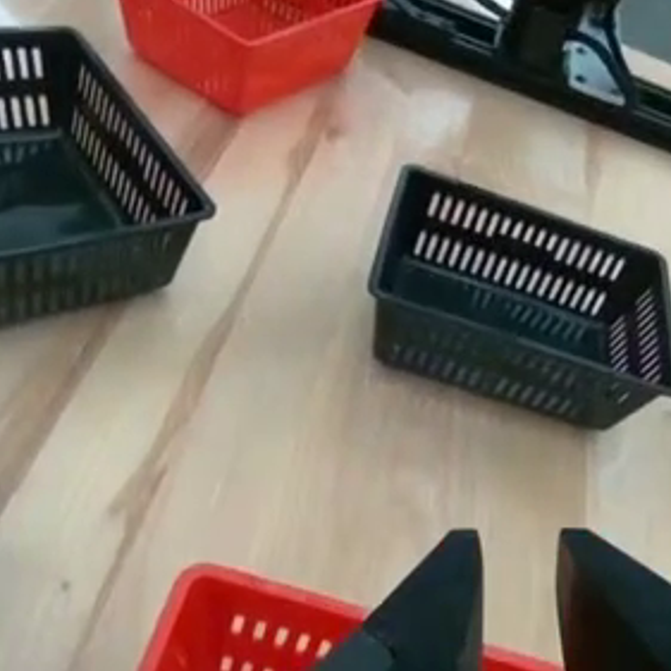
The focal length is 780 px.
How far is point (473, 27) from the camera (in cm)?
61.6
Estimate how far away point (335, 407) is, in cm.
35.9
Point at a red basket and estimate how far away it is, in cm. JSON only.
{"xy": [244, 44], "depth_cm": 43.1}
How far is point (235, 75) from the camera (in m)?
0.45
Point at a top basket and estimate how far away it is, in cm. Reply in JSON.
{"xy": [53, 199], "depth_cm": 38.3}
